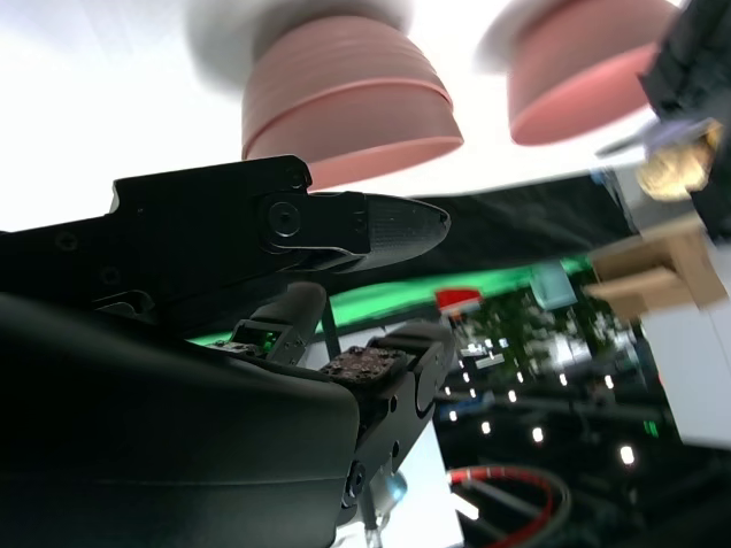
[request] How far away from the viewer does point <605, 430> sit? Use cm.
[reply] Roughly 432.3 cm.
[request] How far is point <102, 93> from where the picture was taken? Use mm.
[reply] About 248 mm.
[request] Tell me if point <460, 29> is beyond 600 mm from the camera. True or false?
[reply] false
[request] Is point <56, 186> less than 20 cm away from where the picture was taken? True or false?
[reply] false
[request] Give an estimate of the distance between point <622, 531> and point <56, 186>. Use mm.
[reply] Looks like 4303 mm.
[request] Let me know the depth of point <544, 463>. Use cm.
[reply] It's roughly 440.5 cm from the lens.
